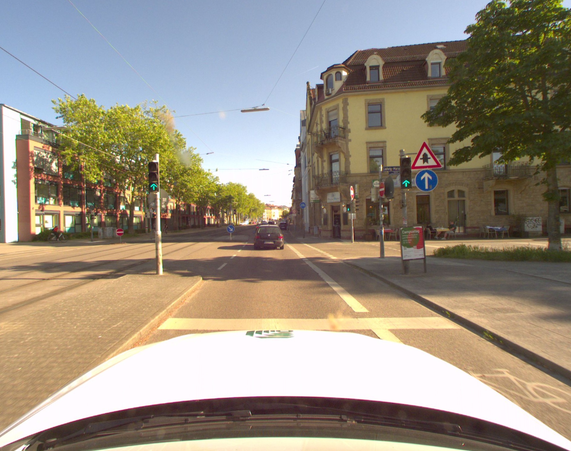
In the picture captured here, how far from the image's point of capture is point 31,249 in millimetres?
20446

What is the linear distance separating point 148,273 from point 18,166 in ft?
101

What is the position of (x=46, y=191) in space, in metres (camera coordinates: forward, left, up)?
(31.04, 27.18, 3.85)

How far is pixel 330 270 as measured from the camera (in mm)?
9244

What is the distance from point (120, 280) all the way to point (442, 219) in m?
22.5

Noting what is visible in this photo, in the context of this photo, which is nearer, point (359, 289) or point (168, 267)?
point (359, 289)

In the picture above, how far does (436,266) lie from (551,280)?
2893mm

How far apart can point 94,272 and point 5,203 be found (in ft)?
89.3

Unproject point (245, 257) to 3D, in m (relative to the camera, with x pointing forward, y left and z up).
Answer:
(12.68, 1.81, -1.38)

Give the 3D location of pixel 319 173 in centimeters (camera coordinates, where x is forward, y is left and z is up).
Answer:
(2651, -296, 468)

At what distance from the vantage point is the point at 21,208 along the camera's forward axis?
2706 centimetres

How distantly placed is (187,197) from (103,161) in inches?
913

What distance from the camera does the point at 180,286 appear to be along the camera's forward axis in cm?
634

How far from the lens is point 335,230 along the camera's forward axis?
81.5 ft

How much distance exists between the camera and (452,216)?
2308cm

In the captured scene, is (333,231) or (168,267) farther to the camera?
(333,231)

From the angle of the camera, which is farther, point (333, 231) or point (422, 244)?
point (333, 231)

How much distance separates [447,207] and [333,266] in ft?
54.3

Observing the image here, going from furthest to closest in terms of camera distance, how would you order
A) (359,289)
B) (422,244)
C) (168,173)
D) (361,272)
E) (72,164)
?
1. (168,173)
2. (72,164)
3. (422,244)
4. (361,272)
5. (359,289)

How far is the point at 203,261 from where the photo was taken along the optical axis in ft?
36.9

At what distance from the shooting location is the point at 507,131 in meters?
9.11

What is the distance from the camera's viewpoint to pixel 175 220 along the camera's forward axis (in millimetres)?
64832

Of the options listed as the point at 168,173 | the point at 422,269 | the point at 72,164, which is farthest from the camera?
the point at 168,173
